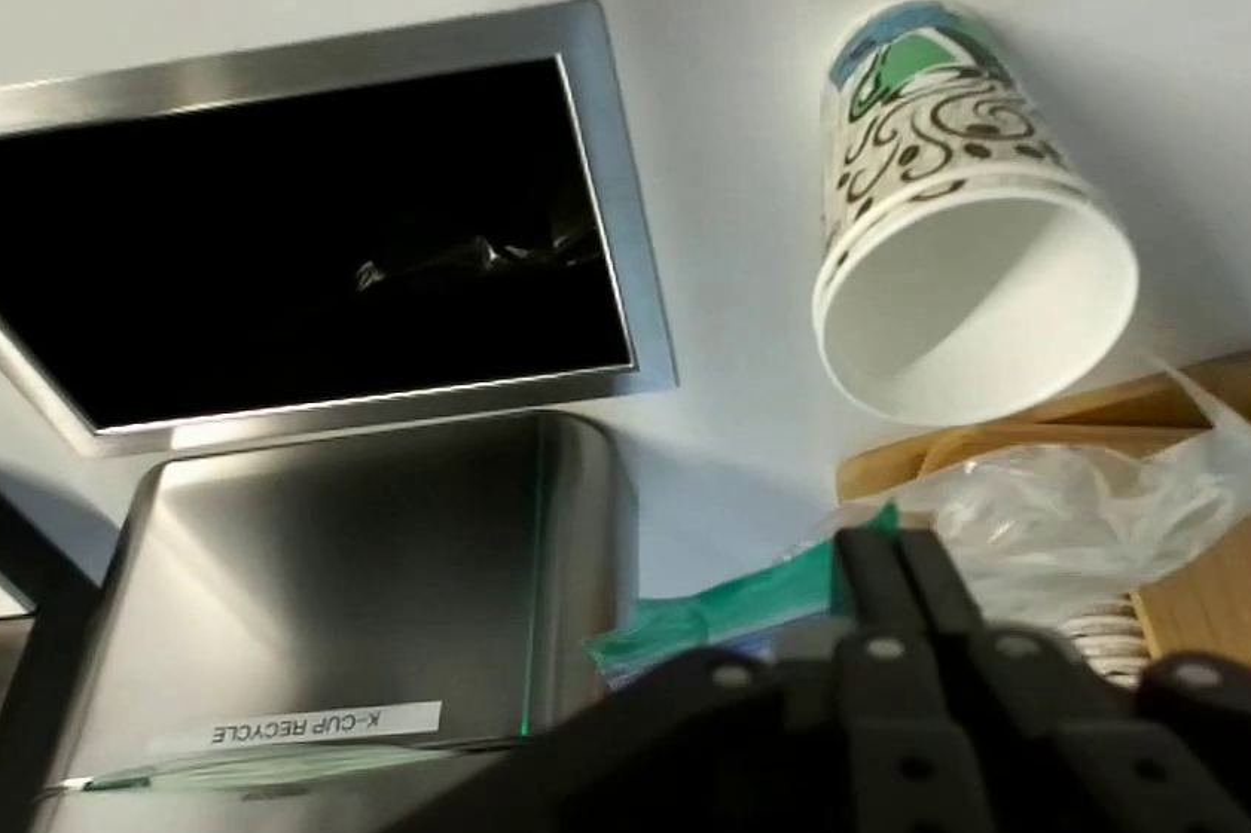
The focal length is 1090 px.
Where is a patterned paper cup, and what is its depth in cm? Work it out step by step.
Pixel: (978, 281)
Edge pixels: (828, 77), (1039, 400)
Apparent span = √((1039 - 828)² + (400 - 77)²) = 386 px
Real span ≈ 12.4 cm
Distance = focal length · real span / apparent span = 1090 · 12.4 / 386 = 35.0 cm
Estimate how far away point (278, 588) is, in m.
0.466
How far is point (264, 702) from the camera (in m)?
0.429
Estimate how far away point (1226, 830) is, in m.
0.089
